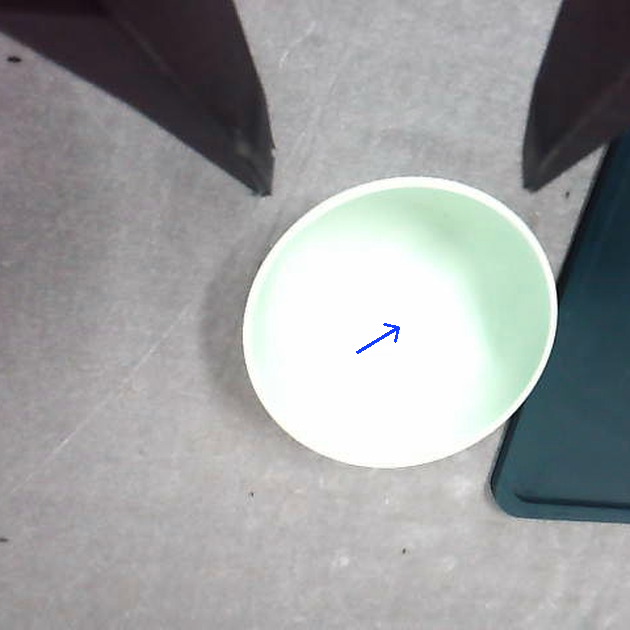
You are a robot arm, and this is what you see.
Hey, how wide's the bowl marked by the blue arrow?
About 13.9 cm.
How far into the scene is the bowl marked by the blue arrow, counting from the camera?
About 31.6 cm.
